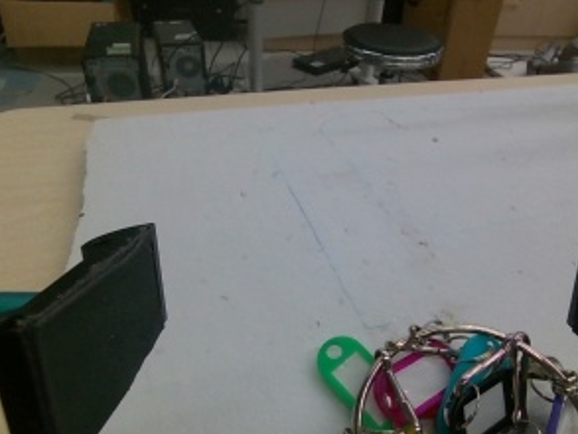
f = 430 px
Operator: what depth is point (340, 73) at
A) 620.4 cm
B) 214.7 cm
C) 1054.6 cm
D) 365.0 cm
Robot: B
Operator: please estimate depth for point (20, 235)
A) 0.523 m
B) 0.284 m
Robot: B
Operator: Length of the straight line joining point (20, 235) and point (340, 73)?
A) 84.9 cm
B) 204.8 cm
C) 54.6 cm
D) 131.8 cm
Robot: B
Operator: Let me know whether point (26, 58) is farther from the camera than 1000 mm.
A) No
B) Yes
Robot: B
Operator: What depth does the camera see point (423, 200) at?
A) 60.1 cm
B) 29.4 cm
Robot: B
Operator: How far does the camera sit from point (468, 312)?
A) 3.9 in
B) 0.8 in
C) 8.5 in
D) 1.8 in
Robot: C
